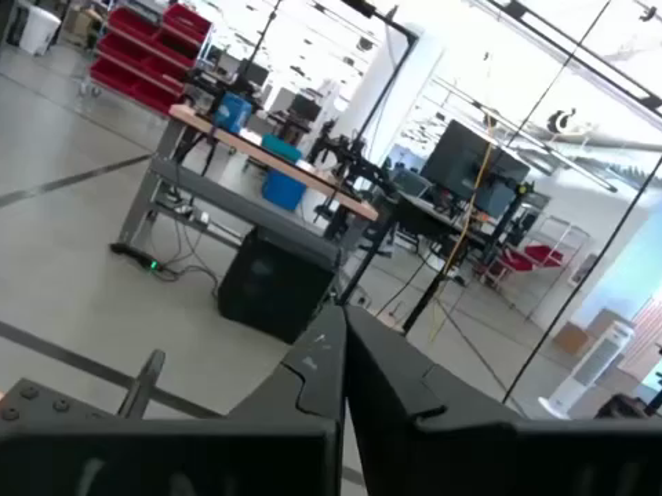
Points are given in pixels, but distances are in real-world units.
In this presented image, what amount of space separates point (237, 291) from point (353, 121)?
5.331ft

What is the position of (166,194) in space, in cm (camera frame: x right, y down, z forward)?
(-97.7, -31.4, 258.1)

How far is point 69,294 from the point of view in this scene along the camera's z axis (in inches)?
69.62

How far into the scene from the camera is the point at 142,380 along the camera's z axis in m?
0.298

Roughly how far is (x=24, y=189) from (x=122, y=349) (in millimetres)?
1317

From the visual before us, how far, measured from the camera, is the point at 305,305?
7.586ft

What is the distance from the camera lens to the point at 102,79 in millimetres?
4659

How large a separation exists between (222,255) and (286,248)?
88.0cm

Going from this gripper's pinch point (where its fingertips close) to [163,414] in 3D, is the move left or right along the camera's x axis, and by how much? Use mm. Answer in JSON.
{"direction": "left", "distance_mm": 582}

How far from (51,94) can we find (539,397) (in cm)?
517.0

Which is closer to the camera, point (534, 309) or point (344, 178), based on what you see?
point (344, 178)

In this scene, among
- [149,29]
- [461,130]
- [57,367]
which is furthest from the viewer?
[149,29]

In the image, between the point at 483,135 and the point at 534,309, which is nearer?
the point at 483,135

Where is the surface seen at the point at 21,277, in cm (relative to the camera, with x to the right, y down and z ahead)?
(-124.6, 11.9, 169.9)

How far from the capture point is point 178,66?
4584 millimetres

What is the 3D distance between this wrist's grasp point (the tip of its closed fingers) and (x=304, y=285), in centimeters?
218.1

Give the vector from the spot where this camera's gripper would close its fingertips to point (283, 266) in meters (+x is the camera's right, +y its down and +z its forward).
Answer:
(-0.244, 0.073, 2.123)

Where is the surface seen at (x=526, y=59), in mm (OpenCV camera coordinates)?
(1840, -1785, 4372)

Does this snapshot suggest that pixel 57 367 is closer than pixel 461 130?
Yes

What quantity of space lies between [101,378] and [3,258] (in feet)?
2.454

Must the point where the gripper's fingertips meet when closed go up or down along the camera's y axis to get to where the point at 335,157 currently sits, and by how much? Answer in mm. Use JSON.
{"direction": "up", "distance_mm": 559}

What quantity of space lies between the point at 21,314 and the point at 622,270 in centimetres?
563.9

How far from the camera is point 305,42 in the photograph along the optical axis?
3.867 meters

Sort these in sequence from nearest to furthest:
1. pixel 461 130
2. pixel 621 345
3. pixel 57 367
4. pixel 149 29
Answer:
pixel 57 367
pixel 461 130
pixel 621 345
pixel 149 29

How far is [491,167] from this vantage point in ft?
8.486

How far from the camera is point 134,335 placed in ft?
5.801

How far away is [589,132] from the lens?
4929 millimetres
